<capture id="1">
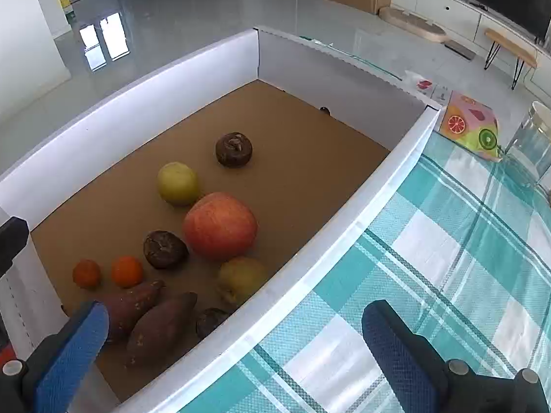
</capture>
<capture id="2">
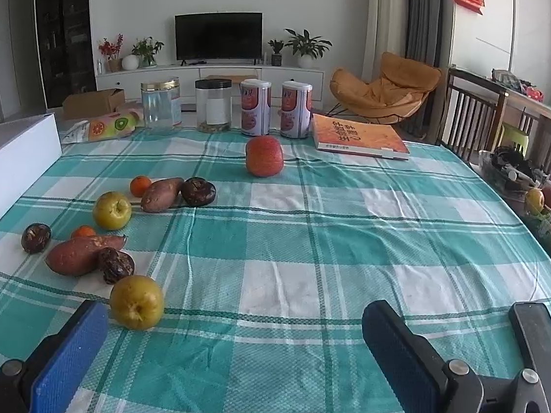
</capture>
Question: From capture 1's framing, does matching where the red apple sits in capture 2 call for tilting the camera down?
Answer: yes

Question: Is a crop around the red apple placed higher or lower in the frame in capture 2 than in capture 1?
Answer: higher

